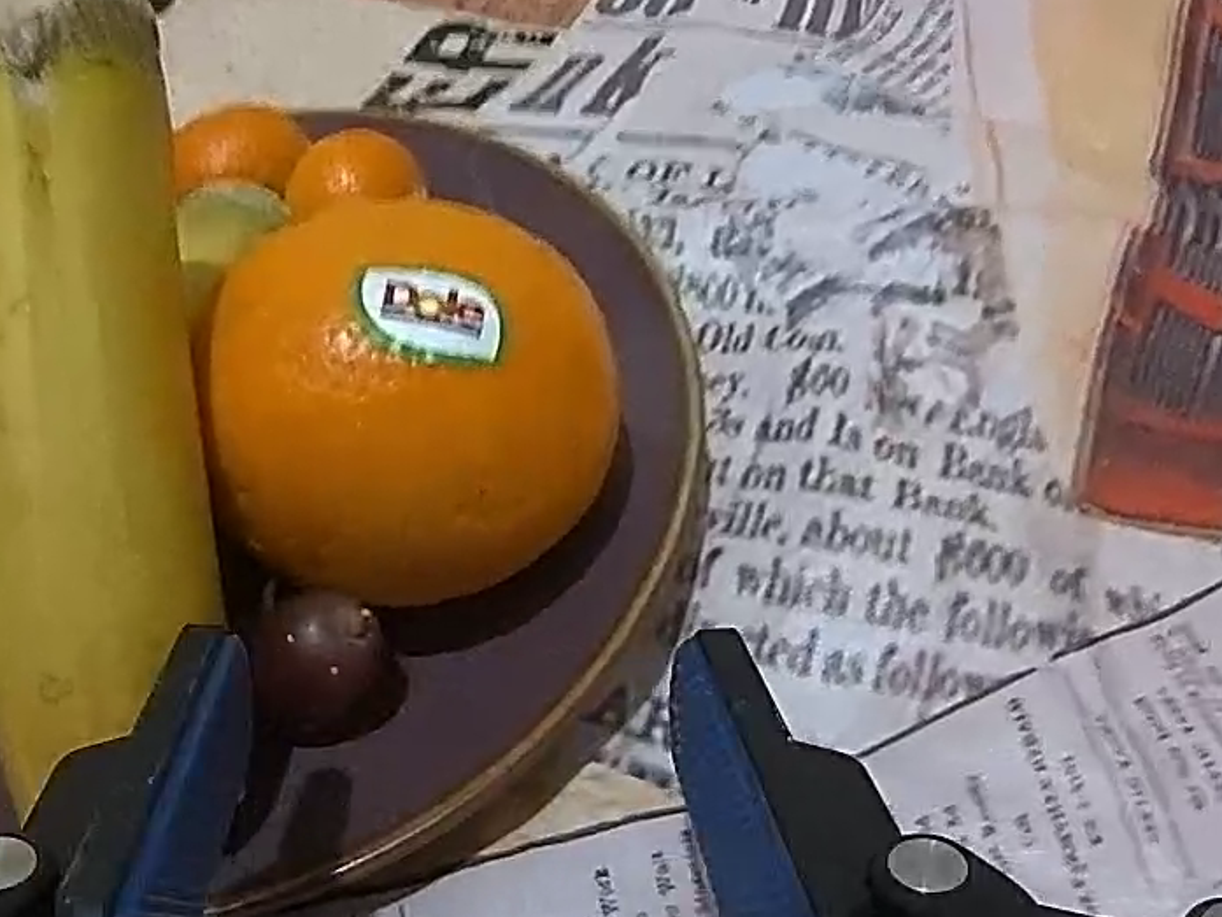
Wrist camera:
which of the Dole orange and the newspaper-print cloth does the camera see from farther away
Between the Dole orange and the newspaper-print cloth, the greater distance from the camera belongs to the newspaper-print cloth.

How wide is the Dole orange where the fingers would close on it? Round it.
The physical width of the Dole orange comes out to 6 centimetres.

I'd like to know the distance between the newspaper-print cloth at pixel x=1100, y=323 and the Dole orange at pixel x=416, y=428. Round it.
The straight-line distance between the newspaper-print cloth and the Dole orange is 14 centimetres.

